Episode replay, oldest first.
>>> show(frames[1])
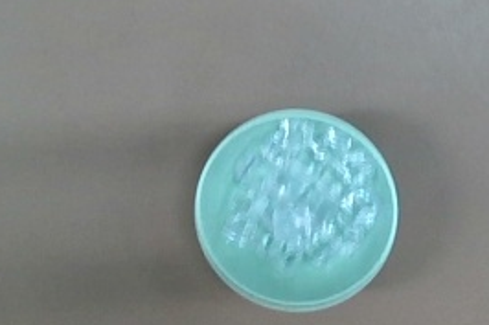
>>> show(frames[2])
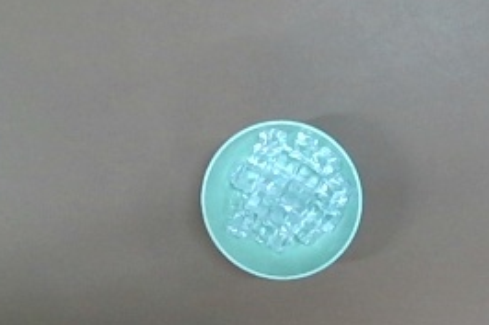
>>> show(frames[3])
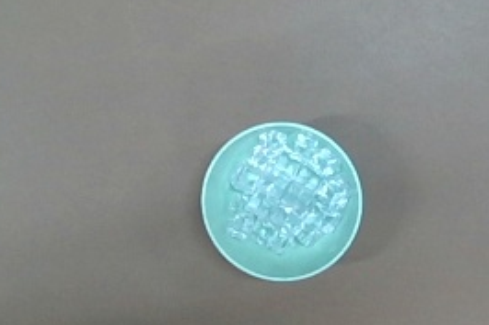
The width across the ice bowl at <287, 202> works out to 137 millimeters.
